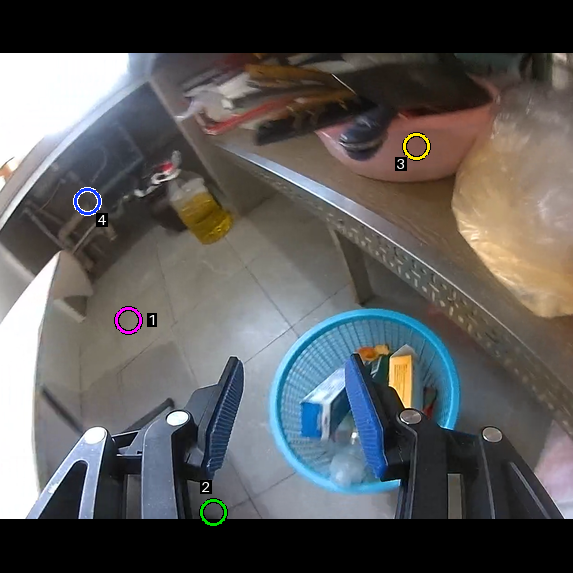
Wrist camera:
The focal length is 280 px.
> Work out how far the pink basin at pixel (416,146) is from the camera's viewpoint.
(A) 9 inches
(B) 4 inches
A
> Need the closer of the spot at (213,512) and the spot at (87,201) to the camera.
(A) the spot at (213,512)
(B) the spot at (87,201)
A
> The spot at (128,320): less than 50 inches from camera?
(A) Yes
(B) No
A
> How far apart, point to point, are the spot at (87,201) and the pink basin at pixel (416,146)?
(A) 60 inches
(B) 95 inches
A
